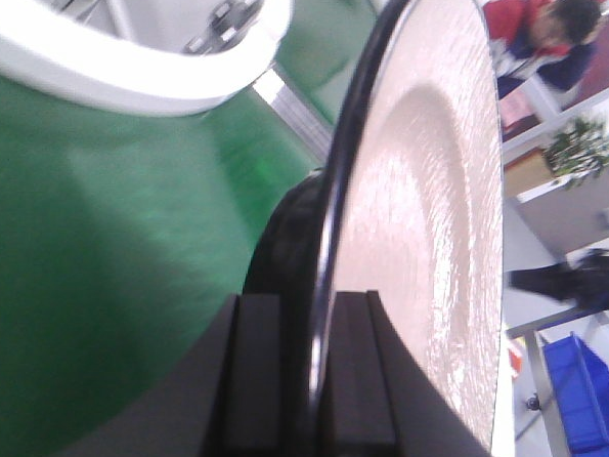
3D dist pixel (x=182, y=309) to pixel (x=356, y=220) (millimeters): 263
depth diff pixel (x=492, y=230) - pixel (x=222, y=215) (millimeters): -217
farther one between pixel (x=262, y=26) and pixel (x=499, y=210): pixel (x=262, y=26)
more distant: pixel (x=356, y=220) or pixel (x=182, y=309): pixel (x=182, y=309)
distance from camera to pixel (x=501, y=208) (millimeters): 251
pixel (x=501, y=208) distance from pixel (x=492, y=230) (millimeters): 12
